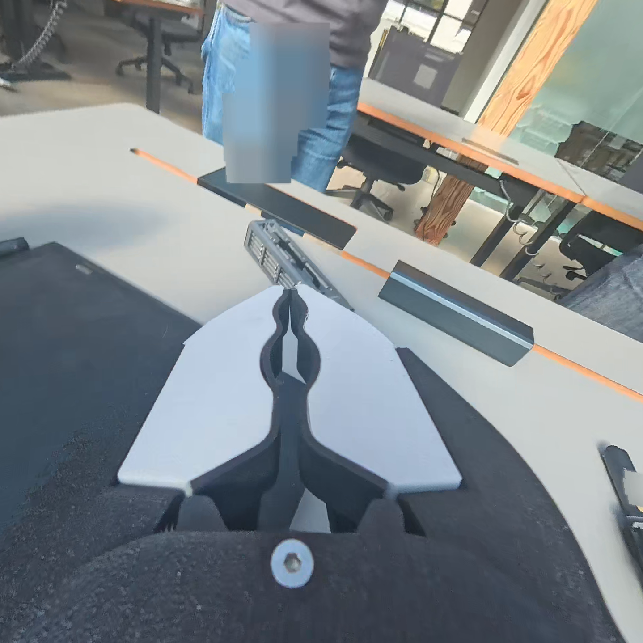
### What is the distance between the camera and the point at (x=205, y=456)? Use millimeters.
roughly 66 mm

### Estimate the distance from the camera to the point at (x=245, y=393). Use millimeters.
roughly 80 mm

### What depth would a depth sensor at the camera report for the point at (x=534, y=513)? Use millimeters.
roughly 64 mm

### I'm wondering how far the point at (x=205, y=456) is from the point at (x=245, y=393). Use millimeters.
roughly 17 mm

